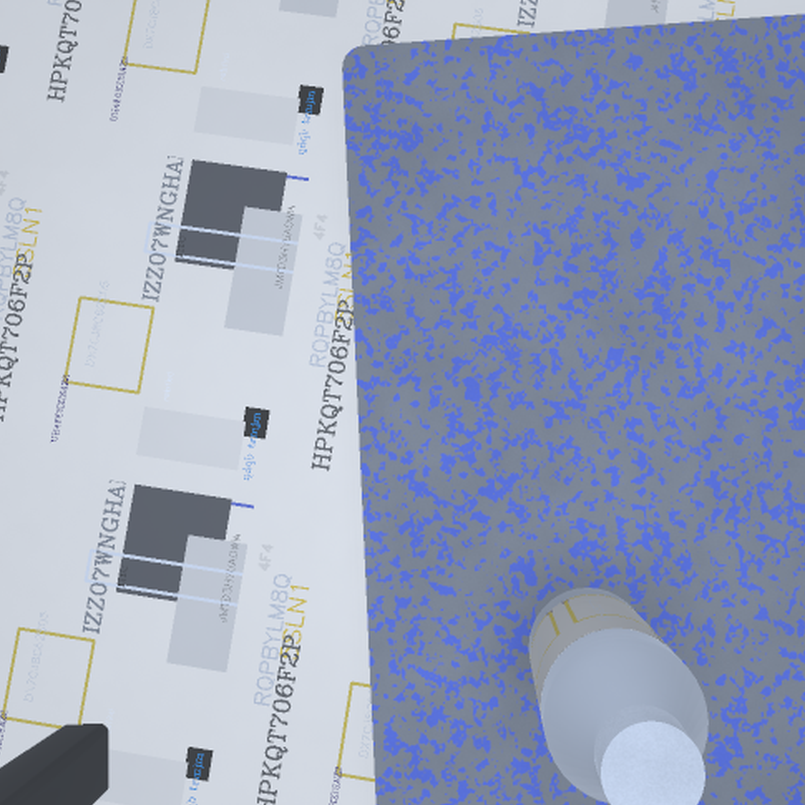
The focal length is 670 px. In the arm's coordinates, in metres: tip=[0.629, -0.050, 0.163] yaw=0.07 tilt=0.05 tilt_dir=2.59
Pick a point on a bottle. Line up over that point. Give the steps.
Bottle: at (618, 707)
Where the gripper would land: (487, 544)
Offset right in the image ~ 0.042 m
Offset up in the image ~ -0.037 m
Image right, in the arm's axes = (cos(yaw), sin(yaw)) = (cos(0.07), sin(0.07)) = (0.998, 0.070)
Image up, in the arm's axes = (-sin(yaw), cos(yaw)) = (-0.070, 0.998)
Move = offset right * image right + offset up * image up = 0.042 * (0.998, 0.070) + (-0.037) * (-0.070, 0.998) = (0.045, -0.034) m
Goal = tip + move = (0.629, -0.050) + (0.045, -0.034) = (0.674, -0.084) m
Distance to move = sqrt(0.045**2 + (-0.034)**2) = 0.056 m
Lined up to begin with (within 0.02 m)? 0.056 >= 0.02, so no
